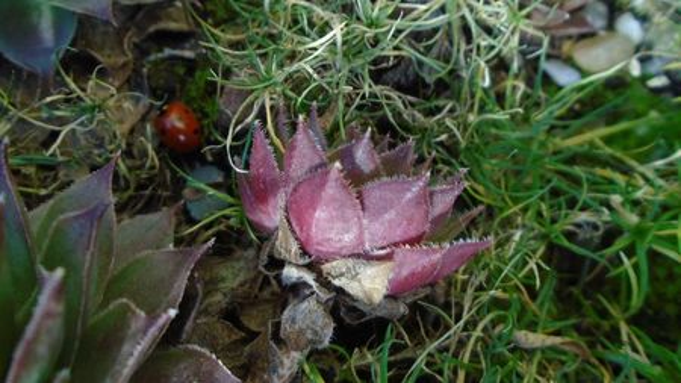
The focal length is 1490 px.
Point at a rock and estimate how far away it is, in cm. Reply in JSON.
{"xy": [603, 52], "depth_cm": 25.4}
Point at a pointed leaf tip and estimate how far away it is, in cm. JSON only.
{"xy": [261, 185], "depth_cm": 20.5}
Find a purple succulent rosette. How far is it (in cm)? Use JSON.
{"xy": [356, 211], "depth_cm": 19.7}
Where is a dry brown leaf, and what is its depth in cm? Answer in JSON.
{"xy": [550, 341], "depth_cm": 22.5}
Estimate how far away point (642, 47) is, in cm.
25.6
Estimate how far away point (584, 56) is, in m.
0.254
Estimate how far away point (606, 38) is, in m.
0.255
